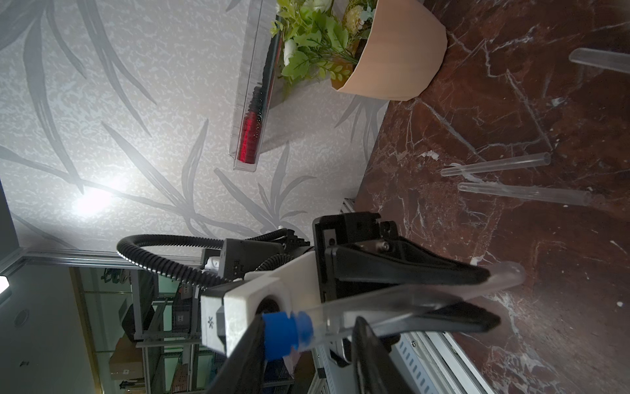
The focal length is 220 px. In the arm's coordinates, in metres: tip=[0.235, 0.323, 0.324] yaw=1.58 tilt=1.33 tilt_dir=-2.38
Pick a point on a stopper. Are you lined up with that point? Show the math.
Stopper: at (285, 332)
Spot straight below the gripper: (425, 318)
Offset right in the picture ≈ 0.009 m, ignoring height (the point only appears left of the landing spot because of the viewpoint)
Offset up in the picture ≈ -0.001 m
Picture right, in the arm's axes = (cos(yaw), sin(yaw)) = (cos(1.58), sin(1.58)) = (-0.009, 1.000)
Picture up, in the arm's axes = (-sin(yaw), cos(yaw)) = (-1.000, -0.009)
Move = offset right × picture right + offset up × picture up = 0.009 × (-0.009, 1.000) + (-0.001) × (-1.000, -0.009) = (0.001, 0.009) m
Goal = tip + move = (0.235, 0.323) + (0.001, 0.009) = (0.236, 0.332) m
Length of the move = √(0.001² + 0.009²) = 0.009 m
Lined up (within 0.02 m)? 0.009 < 0.02, so yes
